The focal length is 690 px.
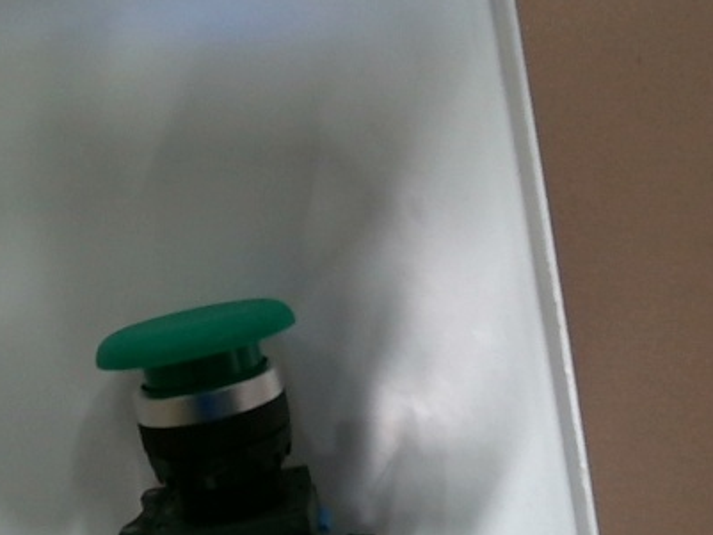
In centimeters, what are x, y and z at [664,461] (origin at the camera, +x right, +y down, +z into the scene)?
(8.0, 5.1, 18.0)

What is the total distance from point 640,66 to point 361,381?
103 millimetres

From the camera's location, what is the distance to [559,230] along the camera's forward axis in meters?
0.17

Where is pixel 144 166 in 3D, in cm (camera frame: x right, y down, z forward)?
(-4.8, -2.3, 15.4)

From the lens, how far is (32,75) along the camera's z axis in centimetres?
15.2

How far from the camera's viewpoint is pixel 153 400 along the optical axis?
129mm

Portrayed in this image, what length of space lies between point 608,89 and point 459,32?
0.04m

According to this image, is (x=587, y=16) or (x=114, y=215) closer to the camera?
(x=114, y=215)

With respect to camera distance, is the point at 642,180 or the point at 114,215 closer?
the point at 114,215

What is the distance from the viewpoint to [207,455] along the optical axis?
0.423ft

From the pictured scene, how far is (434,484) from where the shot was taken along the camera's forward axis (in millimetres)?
162

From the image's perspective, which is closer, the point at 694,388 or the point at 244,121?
the point at 244,121

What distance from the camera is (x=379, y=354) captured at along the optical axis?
0.526 ft

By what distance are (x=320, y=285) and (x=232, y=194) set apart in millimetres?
29

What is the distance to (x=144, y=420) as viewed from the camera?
0.13 metres

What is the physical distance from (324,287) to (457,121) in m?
0.05

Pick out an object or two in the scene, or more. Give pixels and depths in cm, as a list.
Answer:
- button [205, 432]: 12.9 cm

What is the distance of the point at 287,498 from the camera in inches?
5.36
